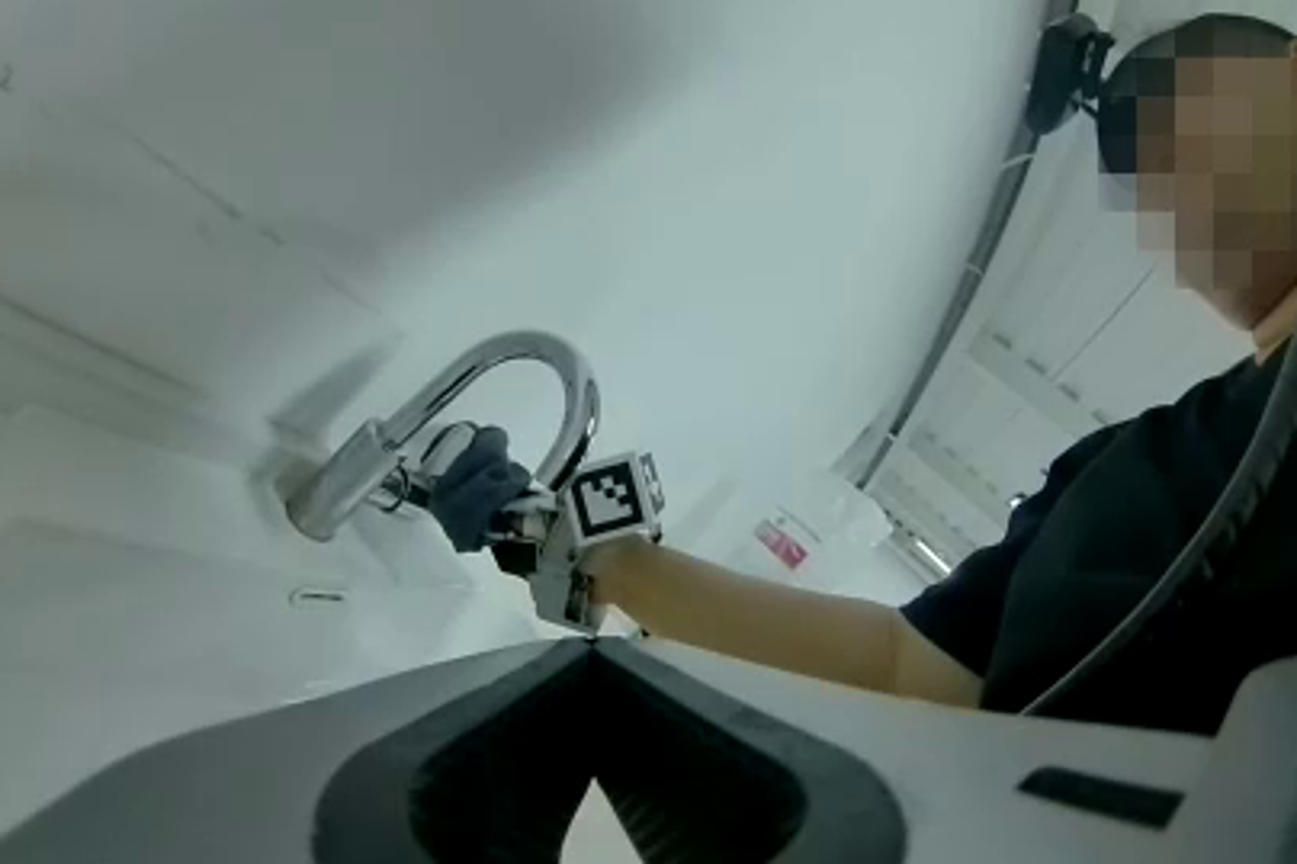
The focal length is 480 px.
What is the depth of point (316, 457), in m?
0.412
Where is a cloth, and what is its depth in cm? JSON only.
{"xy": [473, 480], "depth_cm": 43.4}
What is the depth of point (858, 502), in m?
1.075
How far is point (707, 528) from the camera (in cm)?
166.2
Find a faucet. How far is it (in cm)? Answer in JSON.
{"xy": [524, 345], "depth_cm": 35.8}
